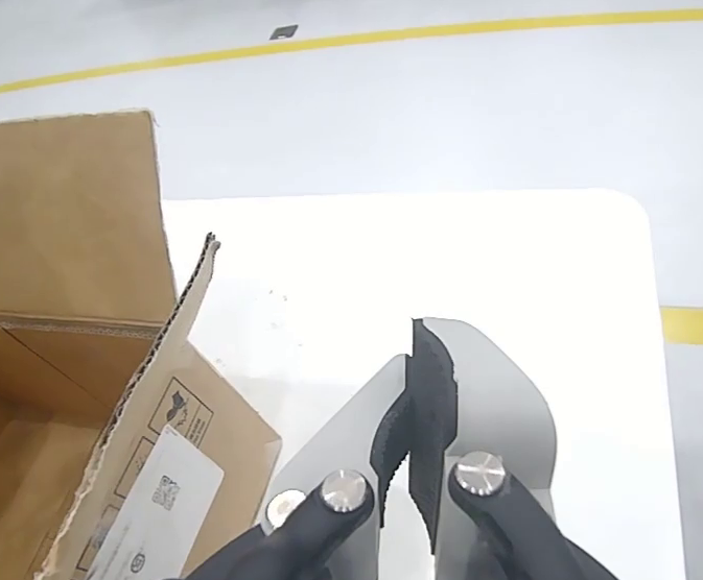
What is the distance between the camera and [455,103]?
1788 millimetres

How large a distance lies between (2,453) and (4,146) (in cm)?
33.0

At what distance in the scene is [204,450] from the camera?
327 millimetres

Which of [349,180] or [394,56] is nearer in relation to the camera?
[349,180]

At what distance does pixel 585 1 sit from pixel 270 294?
2.175 metres

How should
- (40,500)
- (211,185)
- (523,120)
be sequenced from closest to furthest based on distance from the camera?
(40,500) < (523,120) < (211,185)

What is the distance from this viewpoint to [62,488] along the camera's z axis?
45.2 centimetres

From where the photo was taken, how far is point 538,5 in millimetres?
2106

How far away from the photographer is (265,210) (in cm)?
63.5

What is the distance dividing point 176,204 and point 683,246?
114.5 cm

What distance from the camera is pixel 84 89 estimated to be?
258.9 cm

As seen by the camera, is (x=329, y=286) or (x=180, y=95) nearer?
(x=329, y=286)

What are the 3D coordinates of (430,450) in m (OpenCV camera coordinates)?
(0.017, 0.036, 0.109)

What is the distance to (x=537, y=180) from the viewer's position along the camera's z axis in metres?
1.447

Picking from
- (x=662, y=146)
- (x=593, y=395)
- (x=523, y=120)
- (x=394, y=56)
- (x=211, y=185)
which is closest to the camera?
(x=593, y=395)

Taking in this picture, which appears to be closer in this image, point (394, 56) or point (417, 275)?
point (417, 275)

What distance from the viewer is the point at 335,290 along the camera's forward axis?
0.522 meters

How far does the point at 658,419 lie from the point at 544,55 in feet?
6.065

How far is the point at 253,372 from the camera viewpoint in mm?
485

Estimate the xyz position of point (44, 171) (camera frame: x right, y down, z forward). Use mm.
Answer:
(-175, -66, 312)

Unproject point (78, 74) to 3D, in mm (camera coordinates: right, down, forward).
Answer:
(-1343, -1048, 2725)

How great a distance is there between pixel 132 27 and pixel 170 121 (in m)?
1.162

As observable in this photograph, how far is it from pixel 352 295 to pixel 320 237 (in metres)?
0.099
